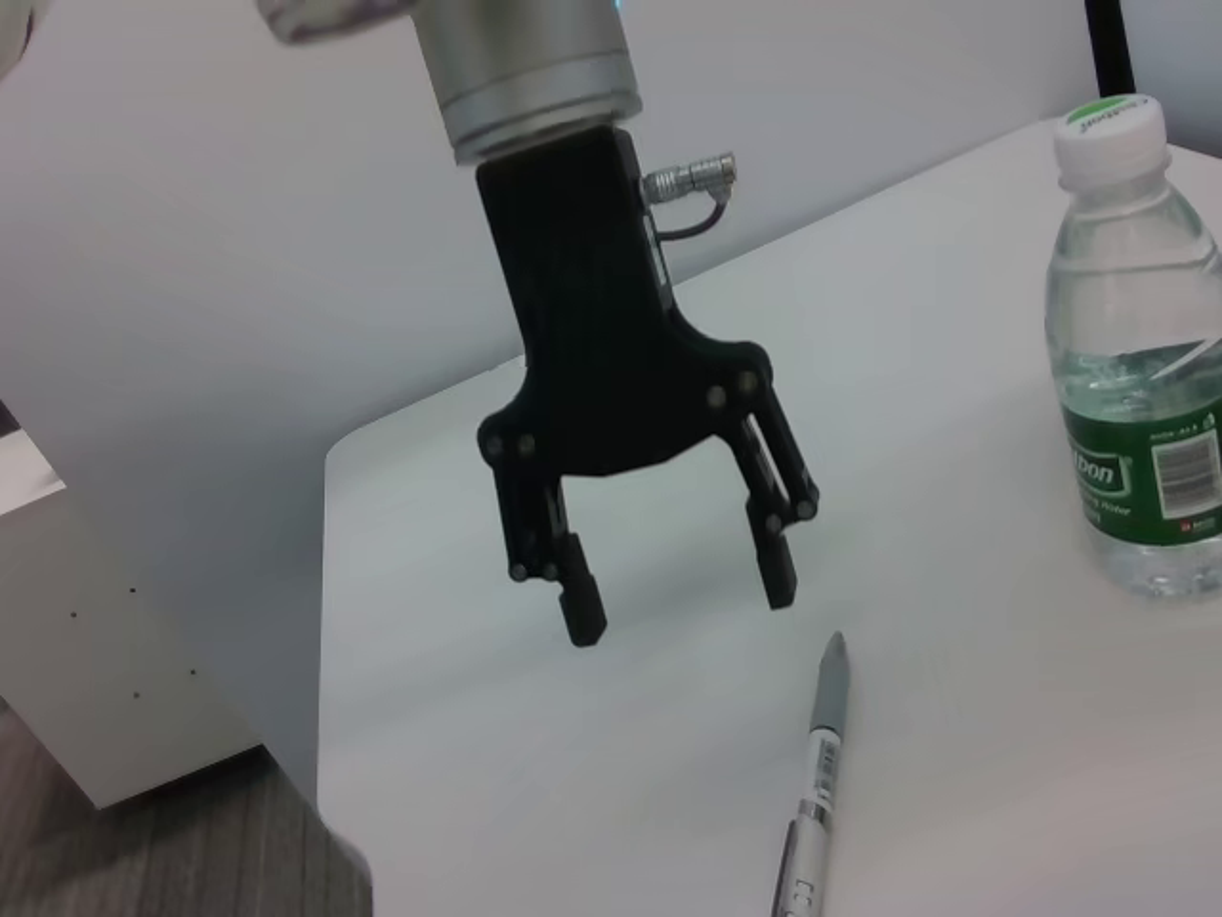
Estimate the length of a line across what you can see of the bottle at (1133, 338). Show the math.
True span ≈ 18.0 cm
Edges: (1133, 94), (1133, 593)
Span in pixels = 593 - 94 = 499 px
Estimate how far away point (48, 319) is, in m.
0.760
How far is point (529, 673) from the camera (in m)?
0.525
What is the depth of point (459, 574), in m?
0.619
